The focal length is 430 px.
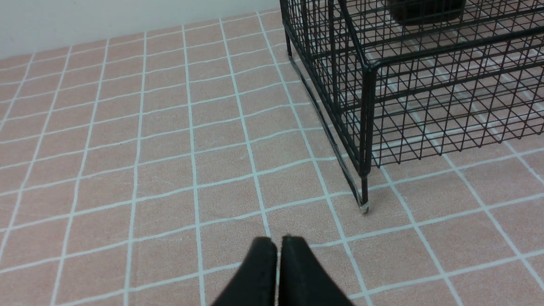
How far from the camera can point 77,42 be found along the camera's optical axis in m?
0.566

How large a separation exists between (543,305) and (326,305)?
20.9 centimetres

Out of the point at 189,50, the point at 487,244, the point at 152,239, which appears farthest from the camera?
the point at 189,50

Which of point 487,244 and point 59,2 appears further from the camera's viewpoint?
point 59,2

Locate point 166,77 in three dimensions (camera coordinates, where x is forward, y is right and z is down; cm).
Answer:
(47.6, -11.7, -8.4)

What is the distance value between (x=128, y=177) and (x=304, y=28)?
7.69 inches

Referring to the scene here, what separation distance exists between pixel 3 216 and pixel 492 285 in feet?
1.156

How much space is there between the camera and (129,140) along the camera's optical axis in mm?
396

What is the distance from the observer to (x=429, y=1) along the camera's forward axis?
1.430 feet

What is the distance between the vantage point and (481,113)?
1.162 ft

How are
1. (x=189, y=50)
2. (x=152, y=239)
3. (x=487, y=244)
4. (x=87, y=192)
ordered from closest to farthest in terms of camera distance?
(x=487, y=244)
(x=152, y=239)
(x=87, y=192)
(x=189, y=50)

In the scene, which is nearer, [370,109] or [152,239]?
[370,109]

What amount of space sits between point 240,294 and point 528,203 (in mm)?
263

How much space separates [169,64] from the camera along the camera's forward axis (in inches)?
19.61

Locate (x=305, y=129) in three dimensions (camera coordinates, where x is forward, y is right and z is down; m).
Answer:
(0.374, 0.029, -0.021)

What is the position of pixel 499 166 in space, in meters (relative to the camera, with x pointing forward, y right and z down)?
(0.309, 0.163, 0.010)

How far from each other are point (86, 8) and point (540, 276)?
54.5cm

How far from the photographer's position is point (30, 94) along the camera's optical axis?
489 millimetres

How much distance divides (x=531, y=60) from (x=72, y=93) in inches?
18.35

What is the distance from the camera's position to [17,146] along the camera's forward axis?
0.413m

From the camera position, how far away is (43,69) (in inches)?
20.84

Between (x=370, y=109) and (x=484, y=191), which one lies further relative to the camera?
(x=484, y=191)

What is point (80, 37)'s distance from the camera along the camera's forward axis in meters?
0.561
